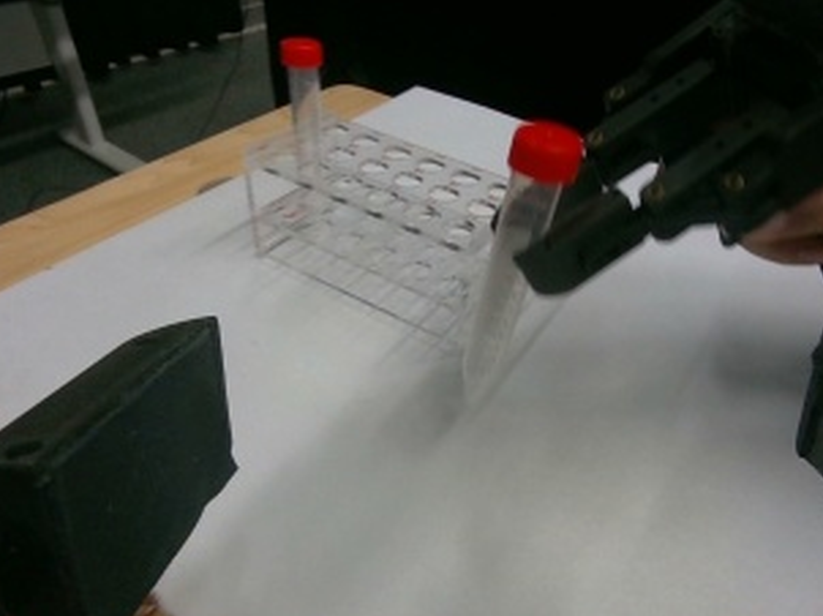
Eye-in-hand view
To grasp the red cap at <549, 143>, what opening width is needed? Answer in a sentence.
A grasp on the red cap at <549, 143> requires a jaw opening of about 2.1 cm.
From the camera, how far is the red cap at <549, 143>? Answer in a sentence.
The red cap at <549, 143> sits 17.1 cm from the camera.
